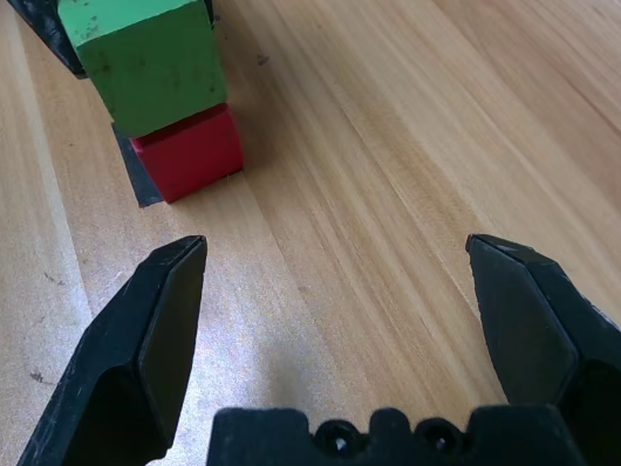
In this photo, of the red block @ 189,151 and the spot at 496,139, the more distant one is the spot at 496,139.
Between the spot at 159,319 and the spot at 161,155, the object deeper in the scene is the spot at 161,155.
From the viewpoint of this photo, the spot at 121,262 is 188 millimetres away.
